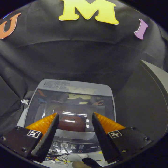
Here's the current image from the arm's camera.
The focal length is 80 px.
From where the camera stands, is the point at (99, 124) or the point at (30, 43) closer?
point at (99, 124)
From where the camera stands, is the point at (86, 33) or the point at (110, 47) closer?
point at (86, 33)
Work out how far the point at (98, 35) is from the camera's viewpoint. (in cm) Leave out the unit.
35.5
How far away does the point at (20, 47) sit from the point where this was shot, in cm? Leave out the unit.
33.2
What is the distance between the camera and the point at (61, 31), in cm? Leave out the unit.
31.6
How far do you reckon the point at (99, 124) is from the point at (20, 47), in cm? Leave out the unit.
66.7
